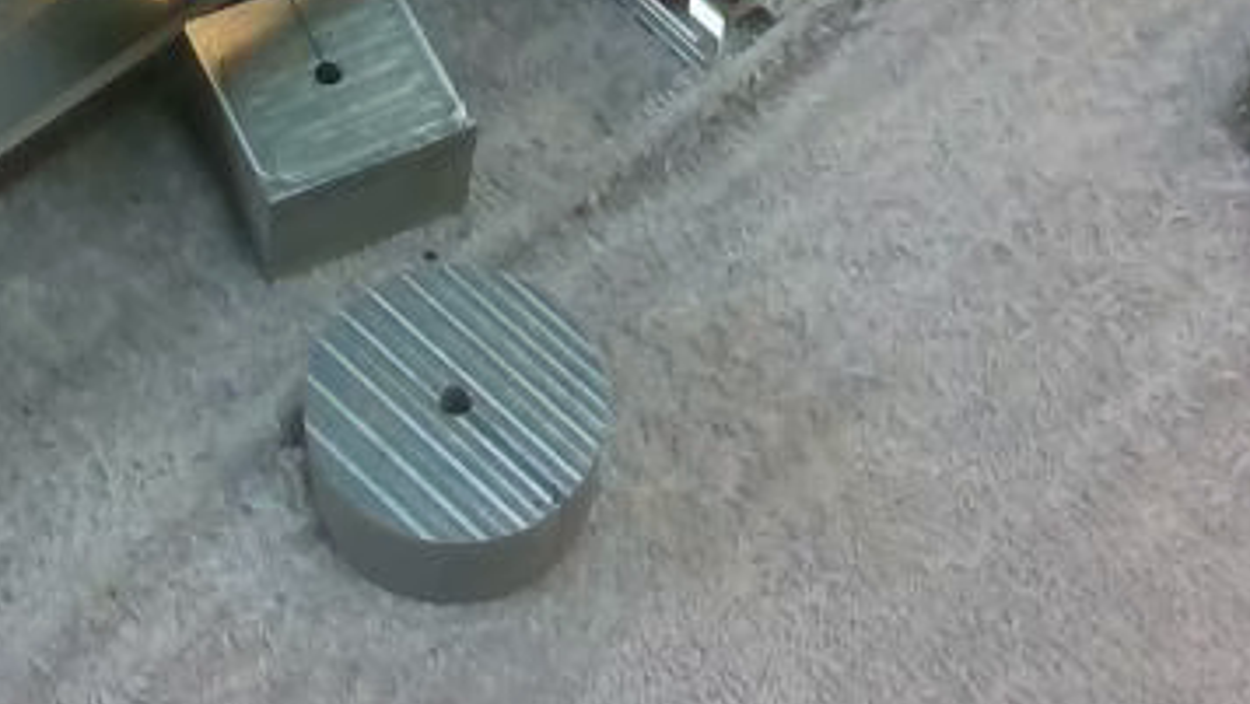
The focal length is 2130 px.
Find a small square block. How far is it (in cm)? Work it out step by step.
Position in the image: (334, 120)
Edges: (217, 159), (446, 70)
Span in the image = √((446 - 217)² + (159 - 70)²) = 246 px
Real span ≈ 4.3 cm
Depth = focal length · real span / span in the image = 2130 · 4.3 / 246 = 37.2 cm
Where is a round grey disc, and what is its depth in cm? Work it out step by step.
Position in the image: (460, 425)
Edges: (427, 601), (475, 268)
Span in the image = √((475 - 427)² + (601 - 268)²) = 336 px
Real span ≈ 5.5 cm
Depth = focal length · real span / span in the image = 2130 · 5.5 / 336 = 34.9 cm
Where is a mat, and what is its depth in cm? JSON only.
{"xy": [996, 267], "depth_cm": 38.6}
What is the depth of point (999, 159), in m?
0.396
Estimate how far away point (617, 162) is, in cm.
39.2
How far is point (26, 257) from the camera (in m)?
0.383
